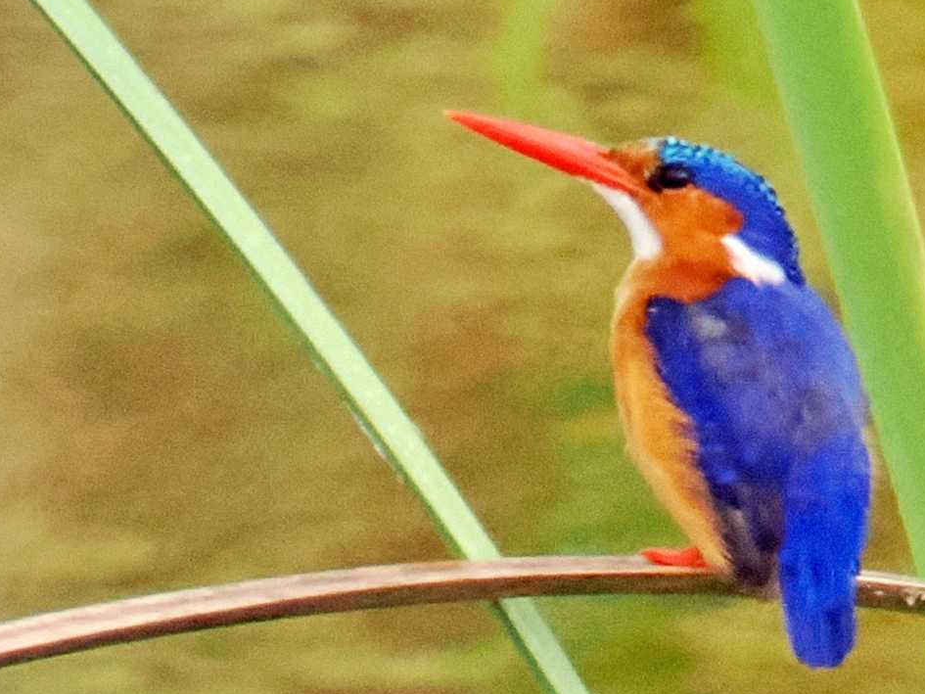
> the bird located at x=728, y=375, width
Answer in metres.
~0.039 metres.
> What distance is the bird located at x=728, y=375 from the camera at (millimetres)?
~502 millimetres.
